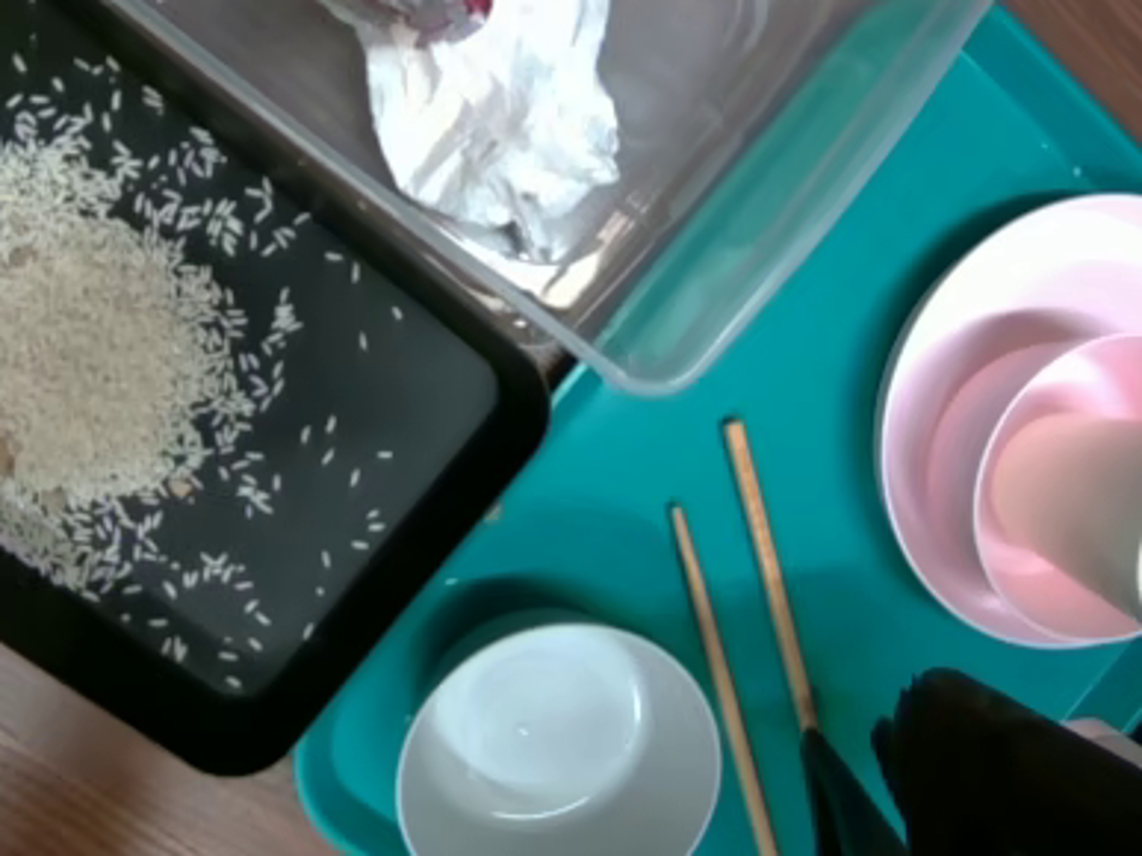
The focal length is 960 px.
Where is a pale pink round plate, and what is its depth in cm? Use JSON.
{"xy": [1111, 264], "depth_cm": 38.7}
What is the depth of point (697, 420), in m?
0.382
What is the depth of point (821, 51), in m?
0.356
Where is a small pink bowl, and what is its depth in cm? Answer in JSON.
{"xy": [1137, 379], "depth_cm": 36.3}
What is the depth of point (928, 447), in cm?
37.8
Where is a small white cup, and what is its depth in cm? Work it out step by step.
Location: (562, 754)
Endpoints: (402, 760), (718, 760)
Size in the image = 718 − 402 = 316 px
True size ≈ 11.8 cm
Depth = focal length × true size ÷ size in the image = 960 × 11.8 ÷ 316 = 35.8 cm
